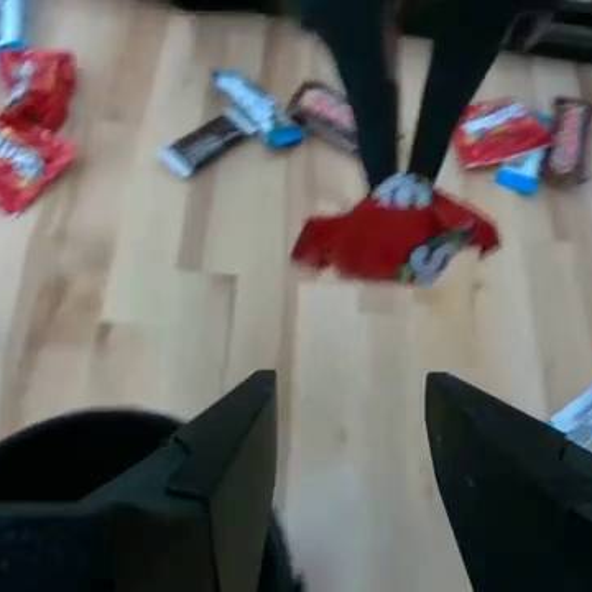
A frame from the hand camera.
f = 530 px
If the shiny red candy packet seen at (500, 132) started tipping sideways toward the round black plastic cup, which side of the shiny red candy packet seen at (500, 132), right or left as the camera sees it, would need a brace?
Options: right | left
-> left
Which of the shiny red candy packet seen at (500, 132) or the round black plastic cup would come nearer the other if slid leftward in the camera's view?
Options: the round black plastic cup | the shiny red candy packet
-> the shiny red candy packet
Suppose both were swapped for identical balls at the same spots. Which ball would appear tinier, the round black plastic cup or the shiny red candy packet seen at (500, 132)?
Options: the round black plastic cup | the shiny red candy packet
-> the shiny red candy packet
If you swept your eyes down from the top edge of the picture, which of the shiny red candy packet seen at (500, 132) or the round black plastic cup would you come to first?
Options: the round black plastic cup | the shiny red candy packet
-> the shiny red candy packet
